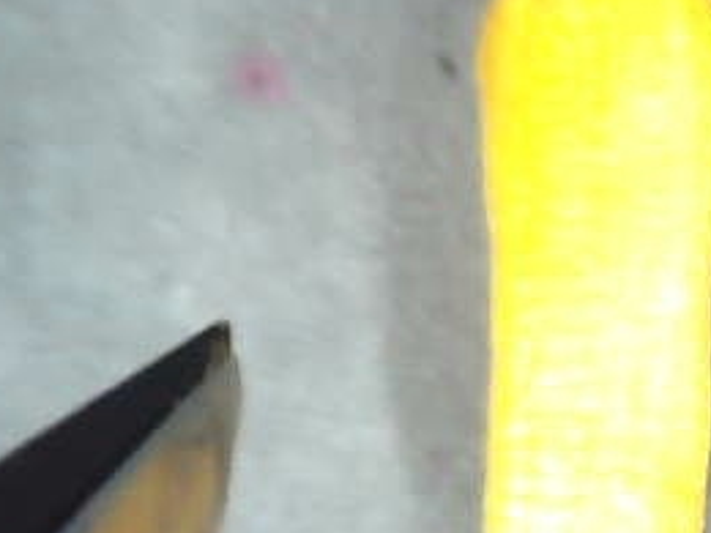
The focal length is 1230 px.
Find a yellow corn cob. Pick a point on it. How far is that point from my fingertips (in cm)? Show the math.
Where the fingertips would meet: pixel (507, 357), depth ~ 13.4 cm
Yellow corn cob: pixel (605, 42), depth ~ 19.0 cm
Ahead = object depth - fingertip depth = 19.0 - 13.4 = 5.6 cm
Right of the fingertips ~ 1.5 cm
Down from the fingertips ~ -3.8 cm
Straight-line distance = sqrt(ahead**2 + right**2 + down**2) = sqrt(5.6**2 + 1.5**2 + (-3.8)**2) = 6.9 cm
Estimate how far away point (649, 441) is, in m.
0.191
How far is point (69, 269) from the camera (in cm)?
23.7
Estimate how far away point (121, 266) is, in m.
0.236
